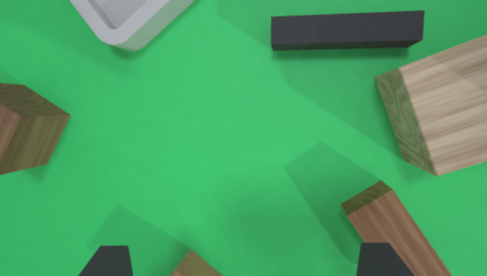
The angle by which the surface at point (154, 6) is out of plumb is 90°.
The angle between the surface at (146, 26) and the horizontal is 90°.
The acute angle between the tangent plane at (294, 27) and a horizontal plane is 0°.
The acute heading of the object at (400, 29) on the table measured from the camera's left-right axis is 0°.
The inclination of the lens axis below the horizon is 79°.
